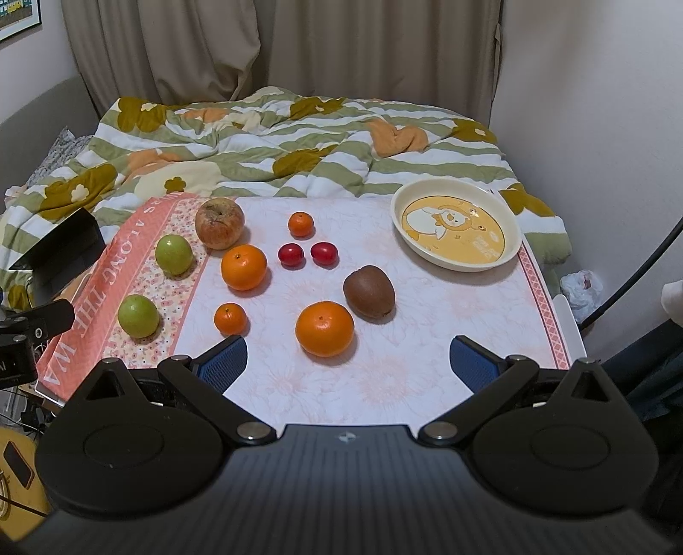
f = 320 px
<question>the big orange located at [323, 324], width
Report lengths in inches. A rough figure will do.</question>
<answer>2</answer>
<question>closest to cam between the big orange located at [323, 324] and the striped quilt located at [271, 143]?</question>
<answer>big orange</answer>
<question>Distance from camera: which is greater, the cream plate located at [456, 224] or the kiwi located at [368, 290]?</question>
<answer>cream plate</answer>
